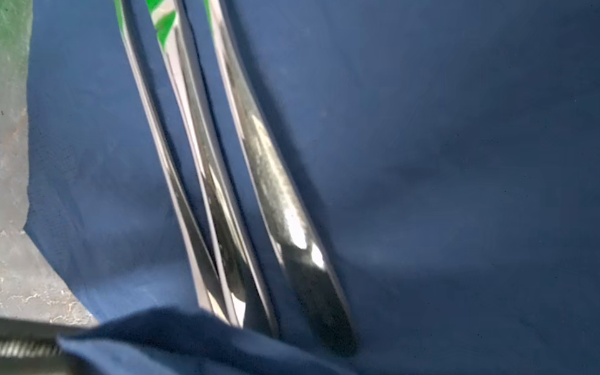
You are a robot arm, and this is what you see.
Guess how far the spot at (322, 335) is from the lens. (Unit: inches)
Roughly 4.4 inches.
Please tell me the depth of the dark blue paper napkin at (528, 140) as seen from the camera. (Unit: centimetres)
Roughly 8.1 centimetres.
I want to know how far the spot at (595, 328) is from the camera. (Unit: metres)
Roughly 0.082 metres.
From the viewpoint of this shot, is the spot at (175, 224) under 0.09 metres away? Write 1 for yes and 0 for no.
0
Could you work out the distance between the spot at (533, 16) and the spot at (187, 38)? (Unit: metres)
Roughly 0.079 metres.
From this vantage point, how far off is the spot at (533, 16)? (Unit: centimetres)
Roughly 7.7 centimetres.
